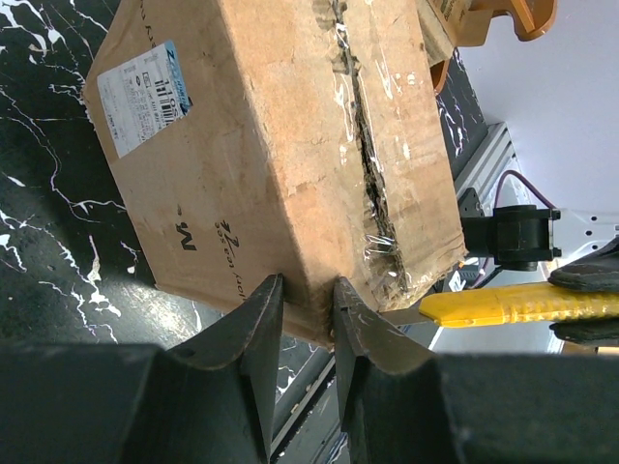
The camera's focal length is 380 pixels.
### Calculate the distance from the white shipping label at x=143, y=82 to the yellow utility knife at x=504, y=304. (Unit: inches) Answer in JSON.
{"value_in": 6.9}

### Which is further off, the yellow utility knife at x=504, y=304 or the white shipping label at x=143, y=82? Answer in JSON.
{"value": "white shipping label"}

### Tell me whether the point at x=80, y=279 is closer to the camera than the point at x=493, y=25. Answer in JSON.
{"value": true}

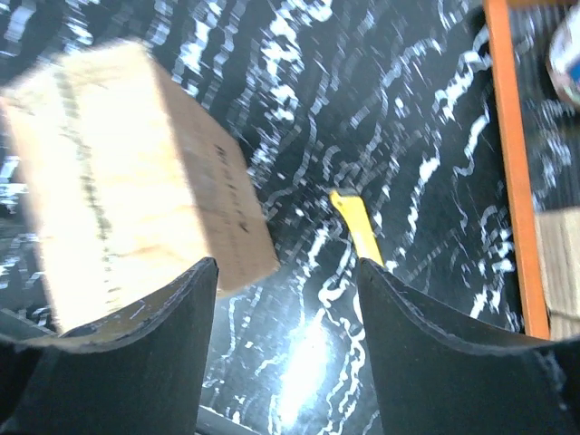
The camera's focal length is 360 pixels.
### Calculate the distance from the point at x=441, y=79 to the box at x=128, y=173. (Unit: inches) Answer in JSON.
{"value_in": 14.4}

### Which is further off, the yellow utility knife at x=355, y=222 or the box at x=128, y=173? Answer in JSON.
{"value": "yellow utility knife"}

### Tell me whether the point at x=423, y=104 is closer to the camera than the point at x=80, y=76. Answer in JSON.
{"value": false}

